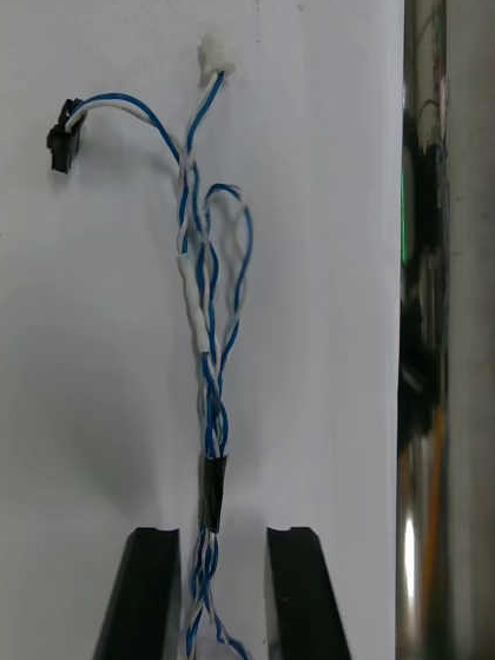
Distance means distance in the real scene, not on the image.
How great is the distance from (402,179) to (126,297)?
7.2 cm

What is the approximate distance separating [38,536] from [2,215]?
0.251 ft

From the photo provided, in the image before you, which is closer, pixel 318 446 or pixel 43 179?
pixel 43 179

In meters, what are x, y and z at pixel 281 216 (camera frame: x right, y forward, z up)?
(0.008, 0.108, 0.027)

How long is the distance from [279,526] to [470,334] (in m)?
0.069

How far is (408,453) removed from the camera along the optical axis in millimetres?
129

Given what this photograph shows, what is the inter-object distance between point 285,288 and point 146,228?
35mm

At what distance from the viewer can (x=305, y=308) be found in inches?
4.51

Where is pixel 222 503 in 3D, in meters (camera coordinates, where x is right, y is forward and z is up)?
(-0.007, 0.121, -0.045)

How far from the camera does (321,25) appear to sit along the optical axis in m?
0.101

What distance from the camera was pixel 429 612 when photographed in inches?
5.35

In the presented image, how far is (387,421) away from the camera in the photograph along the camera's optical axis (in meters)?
0.127

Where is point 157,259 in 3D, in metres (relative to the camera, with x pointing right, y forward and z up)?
(-0.020, 0.104, 0.016)

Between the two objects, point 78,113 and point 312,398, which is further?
point 312,398

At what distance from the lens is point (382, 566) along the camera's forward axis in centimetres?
13.7

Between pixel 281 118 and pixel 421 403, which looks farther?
pixel 421 403

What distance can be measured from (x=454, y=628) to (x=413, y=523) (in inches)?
1.19

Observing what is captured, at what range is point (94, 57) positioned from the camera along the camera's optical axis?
92mm

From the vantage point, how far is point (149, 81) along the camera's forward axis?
9.5 cm

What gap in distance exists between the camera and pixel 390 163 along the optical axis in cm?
11.2

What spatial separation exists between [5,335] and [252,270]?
57 mm
